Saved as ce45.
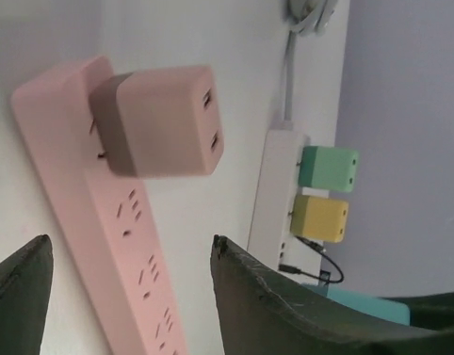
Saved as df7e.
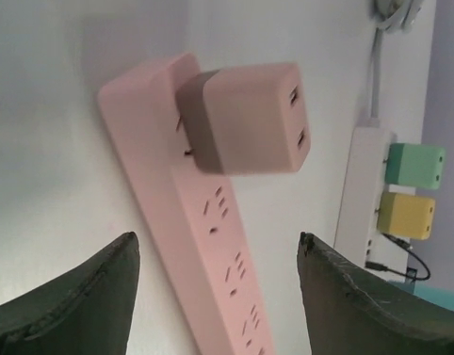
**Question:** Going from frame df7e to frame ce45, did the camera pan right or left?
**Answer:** right

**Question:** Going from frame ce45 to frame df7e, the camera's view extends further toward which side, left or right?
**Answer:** left

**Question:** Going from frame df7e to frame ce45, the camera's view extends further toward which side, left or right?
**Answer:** right

